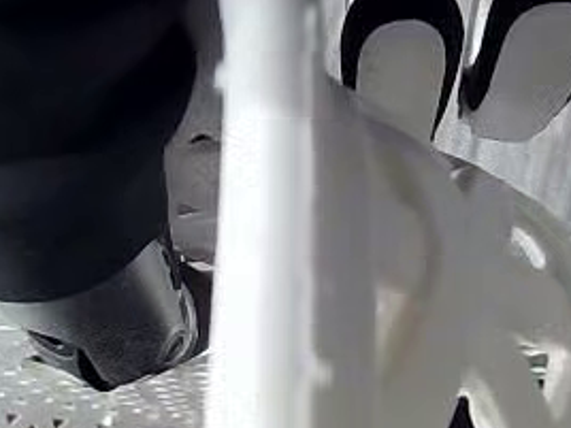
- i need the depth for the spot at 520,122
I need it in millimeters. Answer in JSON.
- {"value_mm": 127}
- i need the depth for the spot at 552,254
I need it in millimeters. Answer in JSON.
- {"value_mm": 84}
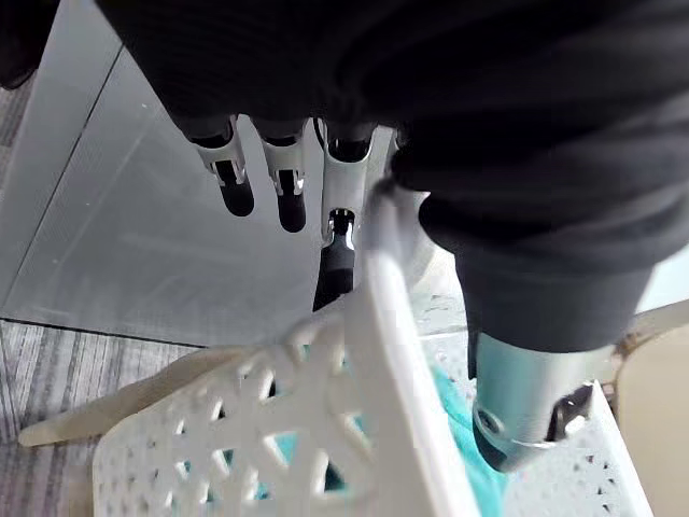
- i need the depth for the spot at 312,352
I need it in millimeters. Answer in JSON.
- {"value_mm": 82}
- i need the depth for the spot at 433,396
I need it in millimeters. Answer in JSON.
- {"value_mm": 65}
